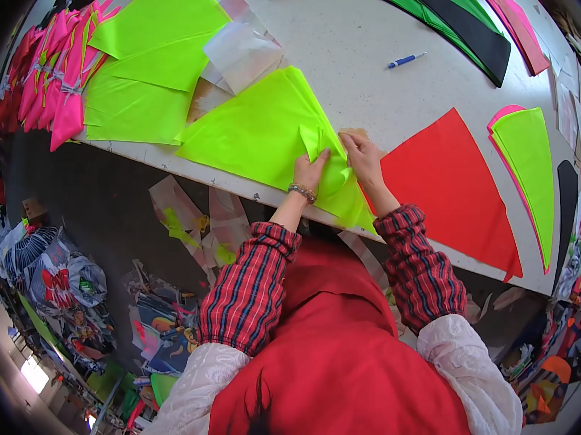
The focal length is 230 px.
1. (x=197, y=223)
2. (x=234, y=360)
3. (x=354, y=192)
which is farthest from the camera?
(x=197, y=223)

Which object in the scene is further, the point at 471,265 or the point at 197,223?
the point at 197,223

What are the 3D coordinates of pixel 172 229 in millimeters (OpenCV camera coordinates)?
(-788, 85, 1355)

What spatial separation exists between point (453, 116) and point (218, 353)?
685 mm

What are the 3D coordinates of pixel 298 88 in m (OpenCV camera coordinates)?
(0.015, -0.282, 0.432)

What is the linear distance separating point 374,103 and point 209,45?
0.379m

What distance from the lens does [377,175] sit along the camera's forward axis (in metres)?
0.383

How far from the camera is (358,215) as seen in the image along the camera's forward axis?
20.33 inches

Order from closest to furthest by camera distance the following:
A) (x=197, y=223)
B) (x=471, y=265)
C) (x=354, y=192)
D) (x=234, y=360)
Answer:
1. (x=234, y=360)
2. (x=354, y=192)
3. (x=471, y=265)
4. (x=197, y=223)

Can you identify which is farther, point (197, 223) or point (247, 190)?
point (197, 223)

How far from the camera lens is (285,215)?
396 millimetres

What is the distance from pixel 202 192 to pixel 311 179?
1.044m

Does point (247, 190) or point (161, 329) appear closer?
point (247, 190)

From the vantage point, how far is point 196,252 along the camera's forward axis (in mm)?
1390

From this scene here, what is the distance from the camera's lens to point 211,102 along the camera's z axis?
0.446 m

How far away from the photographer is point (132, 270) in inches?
59.53

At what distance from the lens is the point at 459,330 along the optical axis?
0.663 feet

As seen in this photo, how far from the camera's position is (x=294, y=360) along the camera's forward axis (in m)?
0.200

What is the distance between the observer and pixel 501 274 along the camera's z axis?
56.5 cm

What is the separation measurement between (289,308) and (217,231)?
1051mm

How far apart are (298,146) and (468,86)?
518 mm

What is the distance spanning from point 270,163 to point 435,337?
0.454m

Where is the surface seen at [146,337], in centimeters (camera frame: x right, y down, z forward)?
(-137.2, 113.2, 156.1)
